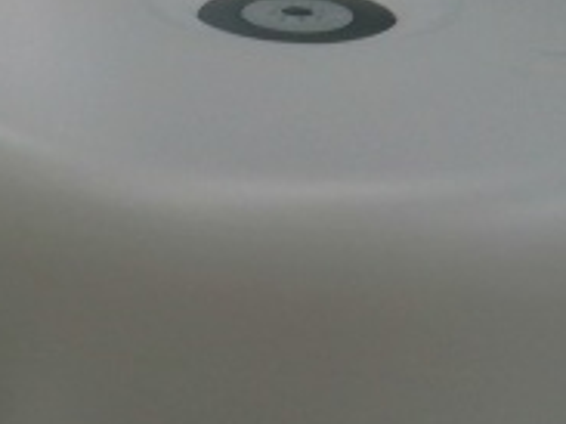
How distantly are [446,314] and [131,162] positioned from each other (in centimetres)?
2.3

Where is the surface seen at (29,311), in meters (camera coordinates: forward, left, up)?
(0.048, 0.019, -0.007)

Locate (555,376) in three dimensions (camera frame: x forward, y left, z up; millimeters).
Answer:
(52, -20, -12)

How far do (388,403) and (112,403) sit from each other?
2.1 cm

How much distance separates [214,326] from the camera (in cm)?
4.5

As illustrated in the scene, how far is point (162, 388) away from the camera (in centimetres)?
4.8

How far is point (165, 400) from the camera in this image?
49 mm

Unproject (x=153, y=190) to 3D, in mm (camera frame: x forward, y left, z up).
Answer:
(43, 8, 1)

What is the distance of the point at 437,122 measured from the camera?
2.02 inches

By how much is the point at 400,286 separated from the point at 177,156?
0.055ft

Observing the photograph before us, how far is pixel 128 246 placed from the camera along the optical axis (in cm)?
4.3

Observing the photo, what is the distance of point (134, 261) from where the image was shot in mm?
43

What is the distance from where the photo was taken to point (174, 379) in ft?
0.155

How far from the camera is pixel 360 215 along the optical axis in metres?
0.043

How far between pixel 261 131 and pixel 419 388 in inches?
0.84

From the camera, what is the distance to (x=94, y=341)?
1.85 inches
